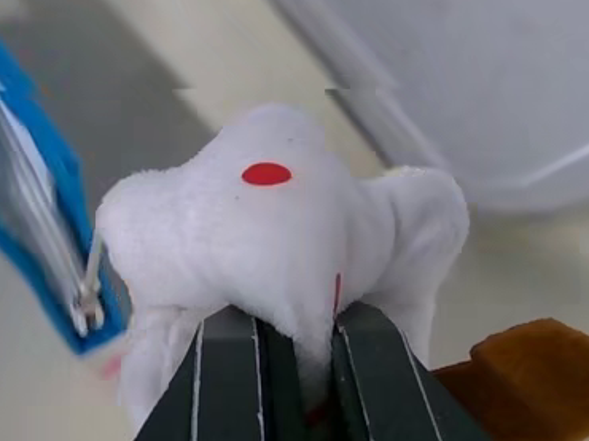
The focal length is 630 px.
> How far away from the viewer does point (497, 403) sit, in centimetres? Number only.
8.3
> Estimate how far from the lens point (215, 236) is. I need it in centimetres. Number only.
8.0
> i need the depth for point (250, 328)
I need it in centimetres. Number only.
7.8
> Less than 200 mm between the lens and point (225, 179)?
Yes
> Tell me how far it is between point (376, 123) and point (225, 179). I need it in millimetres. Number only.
164
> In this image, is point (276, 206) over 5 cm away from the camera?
Yes
